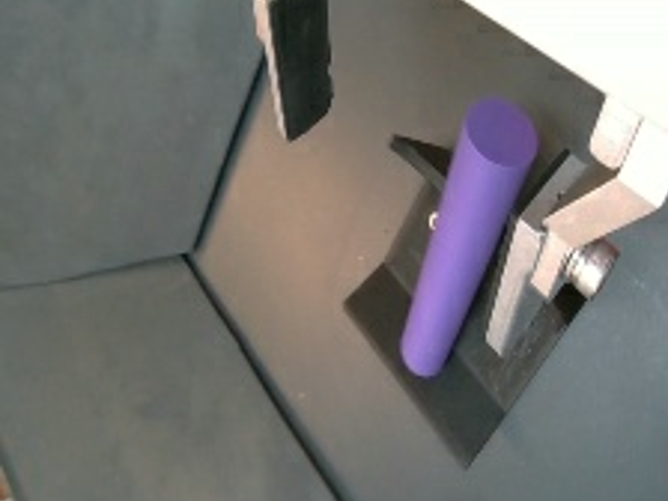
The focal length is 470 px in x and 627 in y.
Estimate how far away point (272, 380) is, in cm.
43.0
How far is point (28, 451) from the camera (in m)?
0.40
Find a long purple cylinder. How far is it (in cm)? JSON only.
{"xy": [463, 237], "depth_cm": 22.1}
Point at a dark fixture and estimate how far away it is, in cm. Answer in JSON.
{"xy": [448, 407], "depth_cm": 31.1}
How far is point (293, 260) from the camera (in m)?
0.40
